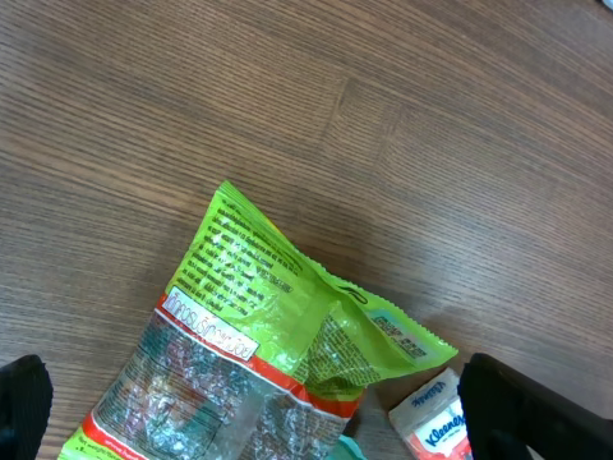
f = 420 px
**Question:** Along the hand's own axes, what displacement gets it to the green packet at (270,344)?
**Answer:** 0.6 centimetres right; 5.8 centimetres down; 7.7 centimetres forward

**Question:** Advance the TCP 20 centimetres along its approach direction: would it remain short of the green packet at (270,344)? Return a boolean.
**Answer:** False

